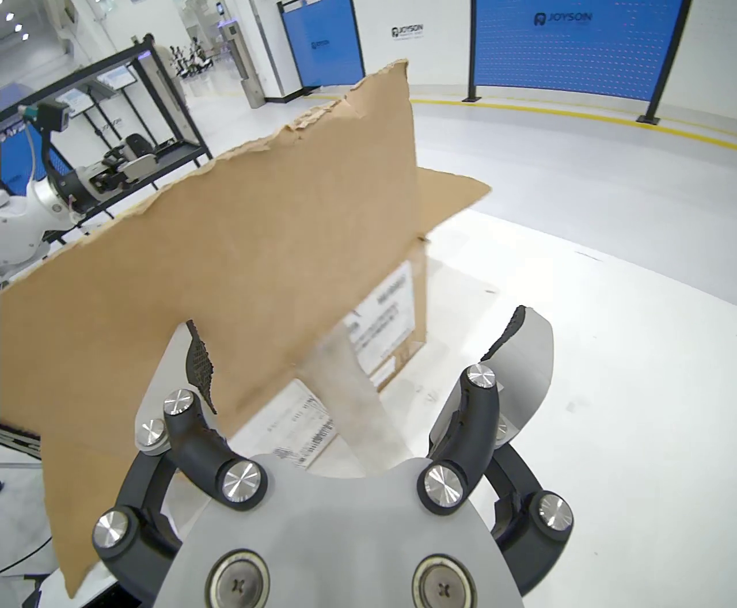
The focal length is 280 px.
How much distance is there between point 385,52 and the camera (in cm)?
281.3

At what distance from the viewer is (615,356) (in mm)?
277

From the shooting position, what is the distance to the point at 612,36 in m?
1.554

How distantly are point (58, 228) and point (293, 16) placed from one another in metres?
4.543

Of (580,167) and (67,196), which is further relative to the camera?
(580,167)

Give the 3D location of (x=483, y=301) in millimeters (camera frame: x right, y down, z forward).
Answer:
(173, -2, 358)

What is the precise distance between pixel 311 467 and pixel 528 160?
2144 millimetres

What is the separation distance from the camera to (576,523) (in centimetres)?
20.9

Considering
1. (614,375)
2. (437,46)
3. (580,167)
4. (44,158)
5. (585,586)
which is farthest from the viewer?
(437,46)

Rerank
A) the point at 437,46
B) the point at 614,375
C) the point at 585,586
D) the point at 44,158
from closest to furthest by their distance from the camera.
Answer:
1. the point at 585,586
2. the point at 614,375
3. the point at 44,158
4. the point at 437,46

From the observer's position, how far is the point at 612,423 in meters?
0.243

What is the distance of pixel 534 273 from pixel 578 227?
1289 mm

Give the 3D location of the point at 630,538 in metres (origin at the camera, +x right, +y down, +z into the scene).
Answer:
(0.223, 0.184, 0.192)

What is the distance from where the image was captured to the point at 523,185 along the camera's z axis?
1.553m

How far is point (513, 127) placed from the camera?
78.56 inches

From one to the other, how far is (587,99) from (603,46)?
359 mm

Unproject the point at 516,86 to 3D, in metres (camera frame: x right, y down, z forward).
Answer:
(1.424, -1.860, 2.184)

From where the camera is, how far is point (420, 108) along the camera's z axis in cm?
264.0

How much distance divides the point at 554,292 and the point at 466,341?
0.138 metres

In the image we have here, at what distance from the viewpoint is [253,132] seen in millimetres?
3325

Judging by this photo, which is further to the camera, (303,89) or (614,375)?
(303,89)

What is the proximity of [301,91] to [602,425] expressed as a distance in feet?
16.657

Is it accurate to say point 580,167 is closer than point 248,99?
Yes
